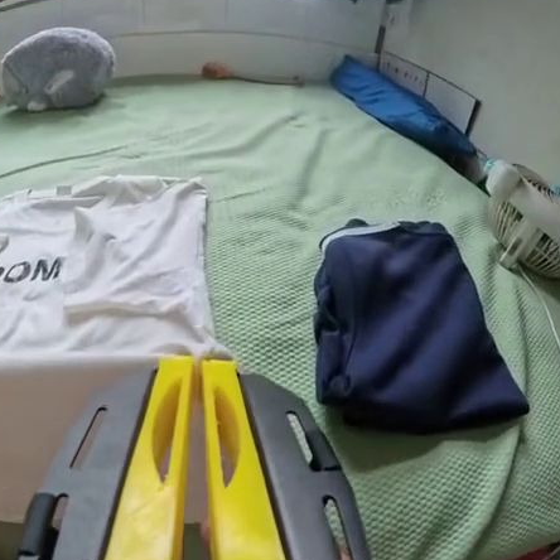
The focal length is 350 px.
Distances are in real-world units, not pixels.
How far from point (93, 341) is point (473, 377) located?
46.8 cm

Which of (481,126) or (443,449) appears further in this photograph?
(481,126)

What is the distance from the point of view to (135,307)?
16.44 inches

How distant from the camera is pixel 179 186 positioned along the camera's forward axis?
0.65 m

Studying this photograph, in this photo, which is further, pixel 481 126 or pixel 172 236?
pixel 481 126

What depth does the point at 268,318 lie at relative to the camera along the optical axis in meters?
0.44

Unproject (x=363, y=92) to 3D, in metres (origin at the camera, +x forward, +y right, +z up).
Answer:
(1.347, 0.351, 0.753)

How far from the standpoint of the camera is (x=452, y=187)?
0.88 m

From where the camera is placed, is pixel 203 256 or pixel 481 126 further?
pixel 481 126

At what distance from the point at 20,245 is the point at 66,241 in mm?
91

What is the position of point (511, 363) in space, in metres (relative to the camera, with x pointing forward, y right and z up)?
(0.443, 0.333, -0.096)

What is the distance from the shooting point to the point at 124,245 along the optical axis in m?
0.51

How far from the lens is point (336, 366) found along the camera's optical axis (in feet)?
1.22

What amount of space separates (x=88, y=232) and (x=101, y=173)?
0.23 meters

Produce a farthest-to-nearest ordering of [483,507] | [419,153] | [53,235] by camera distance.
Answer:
[419,153]
[53,235]
[483,507]

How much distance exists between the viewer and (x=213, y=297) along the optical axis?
45.0cm

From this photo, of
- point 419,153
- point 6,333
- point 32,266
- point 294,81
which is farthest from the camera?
point 294,81

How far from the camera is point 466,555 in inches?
11.16

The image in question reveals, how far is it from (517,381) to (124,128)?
109.7 centimetres

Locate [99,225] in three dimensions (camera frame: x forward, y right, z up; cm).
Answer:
(54.6, -29.7, 10.5)

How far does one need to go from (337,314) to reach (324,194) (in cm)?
37.2

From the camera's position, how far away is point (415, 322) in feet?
1.43

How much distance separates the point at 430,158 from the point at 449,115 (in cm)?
36.4
